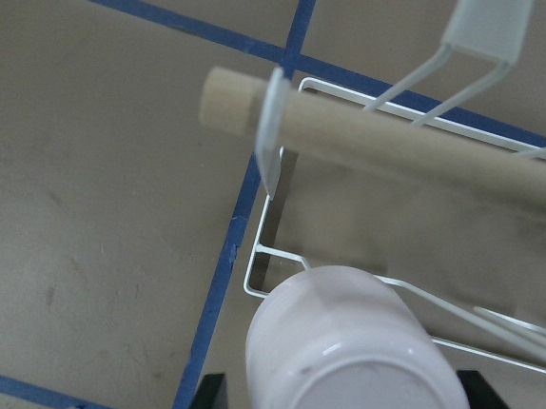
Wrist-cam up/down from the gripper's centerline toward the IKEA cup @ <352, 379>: Up
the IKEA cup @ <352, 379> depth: 11.2 cm
